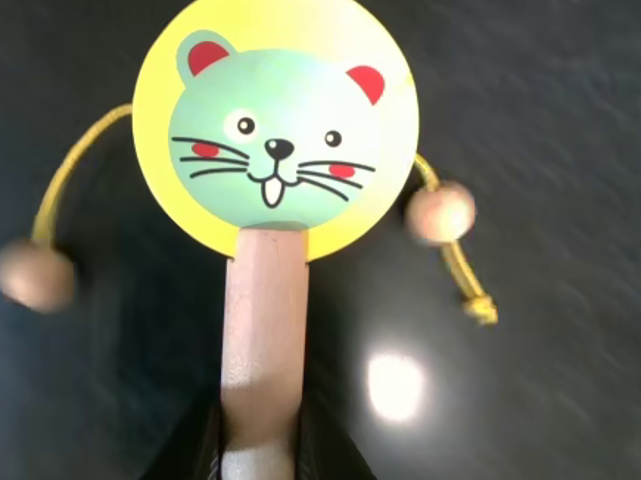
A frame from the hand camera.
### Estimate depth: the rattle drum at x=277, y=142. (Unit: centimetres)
The camera is 7.6 cm from the rattle drum at x=277, y=142.

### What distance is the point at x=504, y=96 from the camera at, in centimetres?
10.6 cm or so.

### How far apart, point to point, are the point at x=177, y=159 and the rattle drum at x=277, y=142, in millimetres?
Looks like 16 mm.

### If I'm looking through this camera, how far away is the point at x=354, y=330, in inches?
The camera is 4.0 in from the point at x=354, y=330.

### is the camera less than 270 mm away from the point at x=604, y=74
yes

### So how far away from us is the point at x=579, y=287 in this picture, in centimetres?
Close to 11.0 cm.

